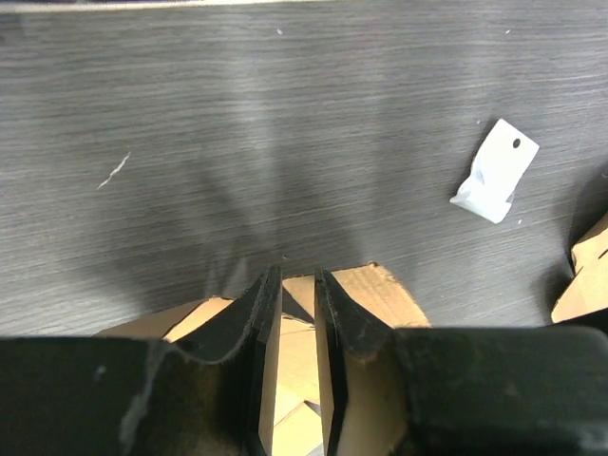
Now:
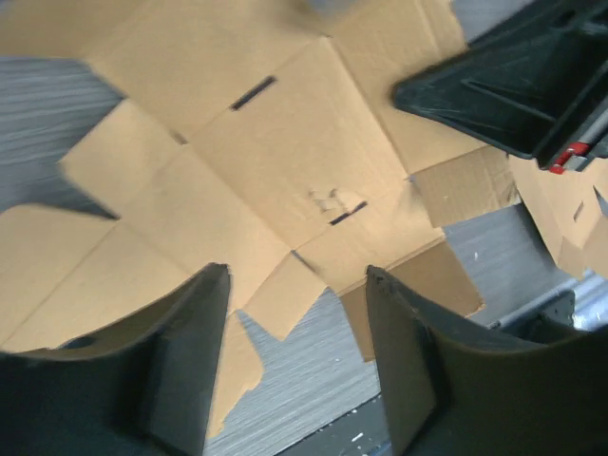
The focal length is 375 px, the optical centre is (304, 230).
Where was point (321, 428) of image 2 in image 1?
out of view
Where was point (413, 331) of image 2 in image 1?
on the gripper
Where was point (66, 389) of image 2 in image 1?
on the gripper
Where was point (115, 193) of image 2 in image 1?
hidden
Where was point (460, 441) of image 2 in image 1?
on the gripper
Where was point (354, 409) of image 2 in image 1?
out of view
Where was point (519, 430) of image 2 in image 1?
on the gripper
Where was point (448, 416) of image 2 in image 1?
on the gripper
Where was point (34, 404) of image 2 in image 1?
on the gripper
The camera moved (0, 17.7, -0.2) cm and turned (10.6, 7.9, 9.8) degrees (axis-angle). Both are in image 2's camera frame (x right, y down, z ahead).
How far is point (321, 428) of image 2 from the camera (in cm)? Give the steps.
In image 1: out of view, so can't triangulate
Depth ≈ 32.8 cm
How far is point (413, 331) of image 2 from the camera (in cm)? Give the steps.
In image 1: it moves with the camera, so can't triangulate
Depth ≈ 8.6 cm
